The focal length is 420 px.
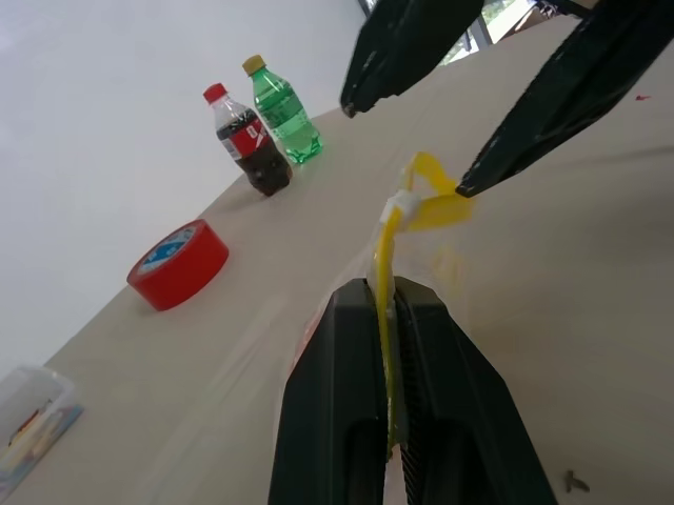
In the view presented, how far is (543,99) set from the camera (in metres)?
0.092

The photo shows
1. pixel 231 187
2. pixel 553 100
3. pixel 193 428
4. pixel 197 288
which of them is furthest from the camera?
pixel 231 187

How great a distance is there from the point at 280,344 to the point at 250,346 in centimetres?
3.1

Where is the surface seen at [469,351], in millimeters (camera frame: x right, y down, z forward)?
(22, 16, 69)

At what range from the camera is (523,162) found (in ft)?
0.315

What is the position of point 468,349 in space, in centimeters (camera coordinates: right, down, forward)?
(2.2, 1.6, 6.9)

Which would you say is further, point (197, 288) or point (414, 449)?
point (197, 288)

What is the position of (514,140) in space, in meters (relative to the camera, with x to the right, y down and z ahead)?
(0.041, -0.026, 0.094)

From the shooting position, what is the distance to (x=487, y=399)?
0.206ft

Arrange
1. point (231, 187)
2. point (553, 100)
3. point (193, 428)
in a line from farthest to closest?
1. point (231, 187)
2. point (193, 428)
3. point (553, 100)

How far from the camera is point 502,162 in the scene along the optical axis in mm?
96

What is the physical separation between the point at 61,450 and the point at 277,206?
1.041 ft

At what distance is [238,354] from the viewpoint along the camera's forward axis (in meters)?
0.296

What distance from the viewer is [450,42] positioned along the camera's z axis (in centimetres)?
10.5

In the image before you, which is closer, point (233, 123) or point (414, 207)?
point (414, 207)

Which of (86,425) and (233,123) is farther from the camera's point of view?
(233,123)

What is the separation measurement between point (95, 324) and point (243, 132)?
31.4 cm

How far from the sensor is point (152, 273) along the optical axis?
1.407 ft

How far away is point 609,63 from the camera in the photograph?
0.281 ft

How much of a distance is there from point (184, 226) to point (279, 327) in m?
0.267

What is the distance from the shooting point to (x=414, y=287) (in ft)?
0.281

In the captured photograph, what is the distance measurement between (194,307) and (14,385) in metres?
0.174
